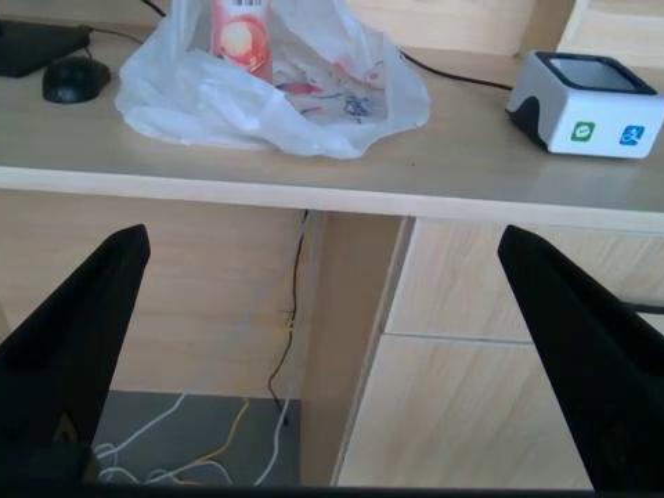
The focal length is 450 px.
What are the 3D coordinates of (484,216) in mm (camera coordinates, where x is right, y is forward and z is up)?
(118, 365, 25)

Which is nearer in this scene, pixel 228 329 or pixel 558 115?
pixel 558 115

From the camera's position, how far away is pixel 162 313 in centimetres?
106.9

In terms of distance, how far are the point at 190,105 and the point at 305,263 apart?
0.626 metres

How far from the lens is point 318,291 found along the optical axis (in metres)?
0.948

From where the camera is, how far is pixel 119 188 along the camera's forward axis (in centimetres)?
33.4

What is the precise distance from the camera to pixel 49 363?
0.079m

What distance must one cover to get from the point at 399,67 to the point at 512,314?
0.279 m

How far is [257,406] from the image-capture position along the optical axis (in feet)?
4.035

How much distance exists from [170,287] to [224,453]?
1.506ft

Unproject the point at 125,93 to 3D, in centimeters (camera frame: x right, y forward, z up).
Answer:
(-19.5, 41.7, 14.7)

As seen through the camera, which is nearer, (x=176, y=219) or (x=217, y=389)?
(x=176, y=219)

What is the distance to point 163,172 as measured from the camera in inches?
13.38

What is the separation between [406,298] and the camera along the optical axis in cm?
41.8

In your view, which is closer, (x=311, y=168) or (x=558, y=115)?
(x=311, y=168)

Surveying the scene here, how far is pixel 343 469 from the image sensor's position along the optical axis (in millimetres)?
587

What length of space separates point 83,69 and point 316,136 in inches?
11.21

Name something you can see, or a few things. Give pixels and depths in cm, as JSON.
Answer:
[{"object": "cabinet fronts", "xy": [475, 306], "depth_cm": 42.8}]
